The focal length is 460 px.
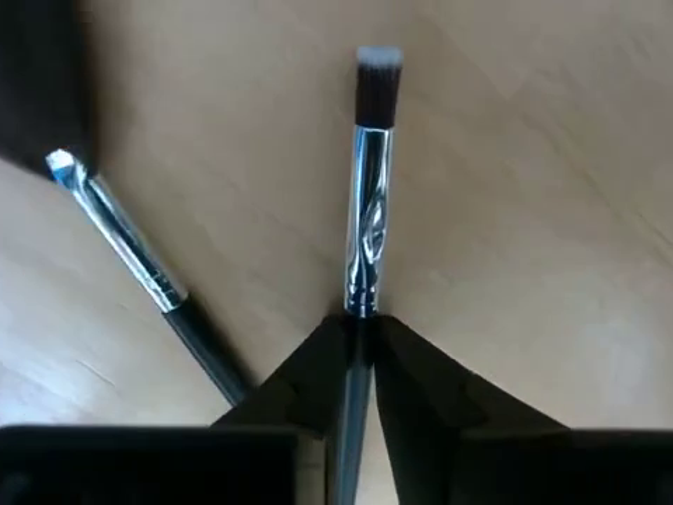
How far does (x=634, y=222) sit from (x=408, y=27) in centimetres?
5.1

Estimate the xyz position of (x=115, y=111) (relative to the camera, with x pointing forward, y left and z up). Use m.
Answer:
(0.074, 0.037, 0.023)

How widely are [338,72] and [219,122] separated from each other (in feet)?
0.069

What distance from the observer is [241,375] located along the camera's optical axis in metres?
0.102

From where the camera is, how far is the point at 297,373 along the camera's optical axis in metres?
0.072

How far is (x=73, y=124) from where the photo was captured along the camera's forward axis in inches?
2.97

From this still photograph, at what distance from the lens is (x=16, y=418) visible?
0.117 m

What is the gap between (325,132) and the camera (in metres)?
0.074

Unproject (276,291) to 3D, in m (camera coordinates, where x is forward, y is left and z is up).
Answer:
(0.090, 0.012, -0.008)

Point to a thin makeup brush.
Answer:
(373, 183)

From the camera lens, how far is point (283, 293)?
91 millimetres

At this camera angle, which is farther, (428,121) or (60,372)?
(60,372)

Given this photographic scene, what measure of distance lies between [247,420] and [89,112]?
0.186 ft

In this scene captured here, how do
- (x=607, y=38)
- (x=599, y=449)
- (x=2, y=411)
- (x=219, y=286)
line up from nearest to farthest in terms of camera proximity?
(x=599, y=449) < (x=607, y=38) < (x=219, y=286) < (x=2, y=411)

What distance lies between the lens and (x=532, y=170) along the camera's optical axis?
2.98 inches

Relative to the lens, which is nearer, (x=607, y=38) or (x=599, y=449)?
(x=599, y=449)

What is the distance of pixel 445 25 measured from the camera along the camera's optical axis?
0.066 m

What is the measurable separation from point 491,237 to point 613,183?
0.83 inches
